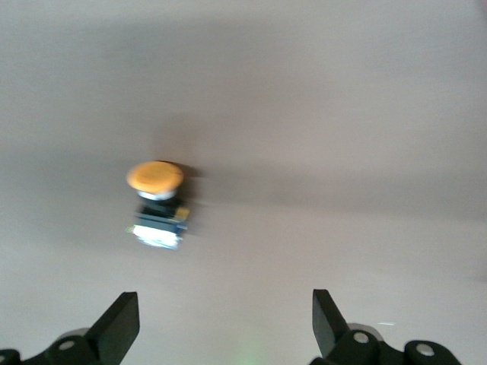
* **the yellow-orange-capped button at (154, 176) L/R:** left
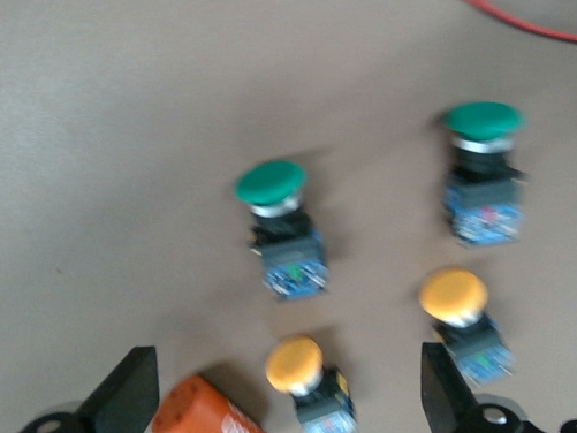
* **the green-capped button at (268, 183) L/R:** left
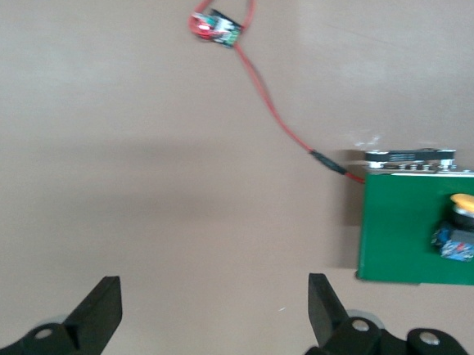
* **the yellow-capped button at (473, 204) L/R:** right
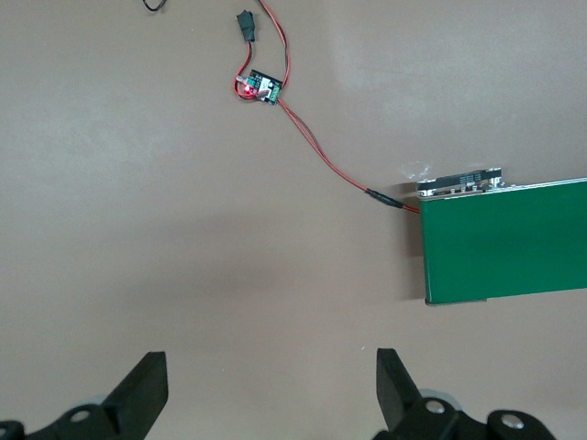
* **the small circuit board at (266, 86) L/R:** left
